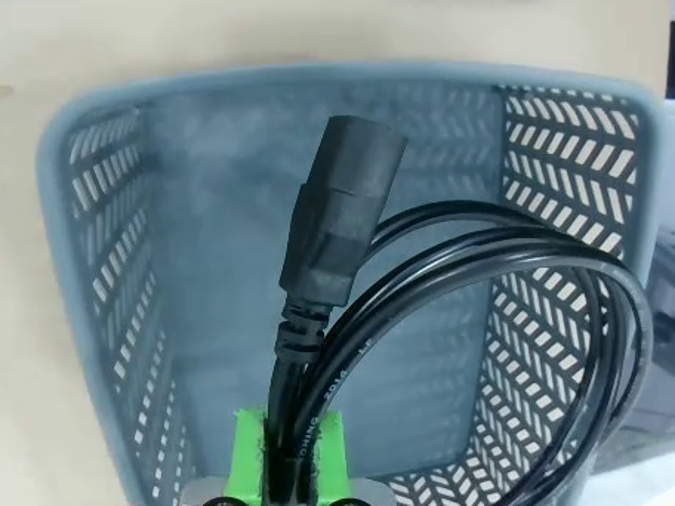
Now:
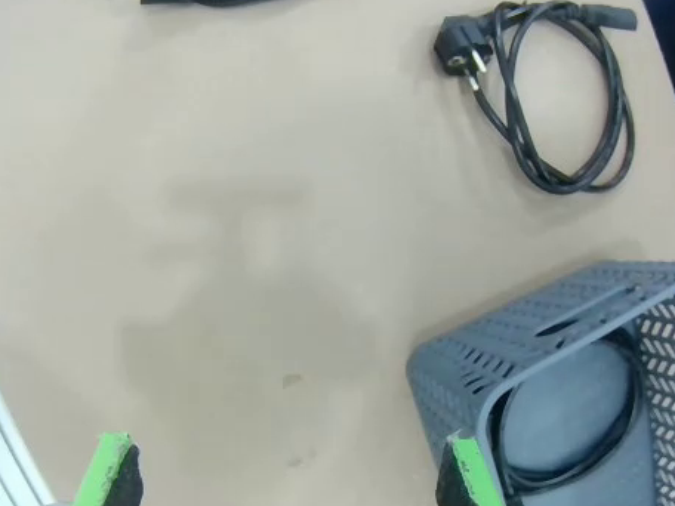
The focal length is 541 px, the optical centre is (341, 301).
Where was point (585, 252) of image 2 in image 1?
[454, 54]
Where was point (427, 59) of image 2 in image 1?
out of view
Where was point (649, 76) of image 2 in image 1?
out of view
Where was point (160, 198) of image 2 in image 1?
out of view
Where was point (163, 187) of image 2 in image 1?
out of view
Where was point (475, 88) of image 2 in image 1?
out of view
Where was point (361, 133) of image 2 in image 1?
out of view
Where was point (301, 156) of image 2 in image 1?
out of view
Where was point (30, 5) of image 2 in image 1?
out of view
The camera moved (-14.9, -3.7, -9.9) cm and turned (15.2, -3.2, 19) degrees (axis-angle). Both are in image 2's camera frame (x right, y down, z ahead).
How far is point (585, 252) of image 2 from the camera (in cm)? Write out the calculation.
In image 1: (454, 54)
Lens distortion: too large to triangulate
Depth by eye: about 39.5 cm
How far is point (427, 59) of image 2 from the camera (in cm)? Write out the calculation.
In image 1: out of view, so can't triangulate
Depth by eye: about 34.7 cm
